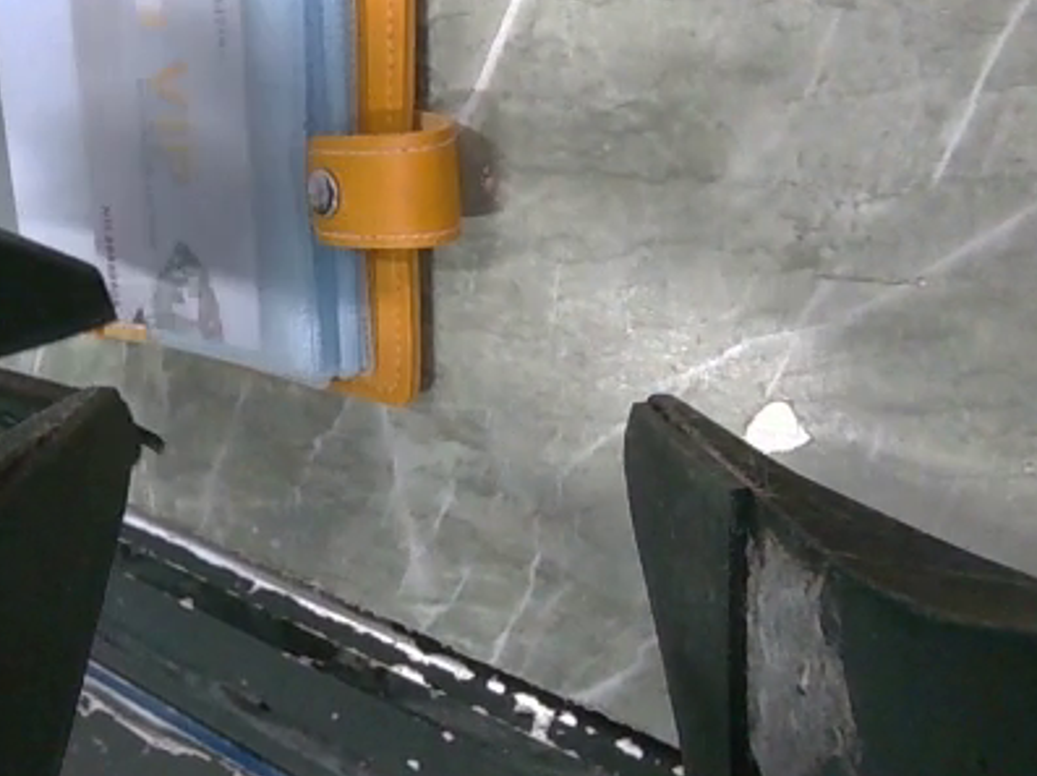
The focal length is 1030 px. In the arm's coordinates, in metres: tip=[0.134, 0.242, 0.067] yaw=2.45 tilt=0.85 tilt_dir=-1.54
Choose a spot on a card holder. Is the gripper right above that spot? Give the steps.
Card holder: at (353, 168)
Going straight down, the gripper lands at: (581, 312)
Offset right in the picture ~ -0.040 m
Offset up in the picture ~ 0.025 m
Picture right, in the arm's axes = (cos(yaw), sin(yaw)) = (cos(2.45), sin(2.45)) = (-0.770, 0.638)
Picture up, in the arm's axes = (-sin(yaw), cos(yaw)) = (-0.638, -0.770)
Move = offset right * picture right + offset up * picture up = -0.040 * (-0.770, 0.638) + 0.025 * (-0.638, -0.770) = (0.015, -0.045) m
Goal = tip + move = (0.134, 0.242) + (0.015, -0.045) = (0.149, 0.197) m
Length of the move = sqrt(0.015**2 + (-0.045)**2) = 0.047 m
Lined up (within 0.02 m)? 0.047 >= 0.02, so no
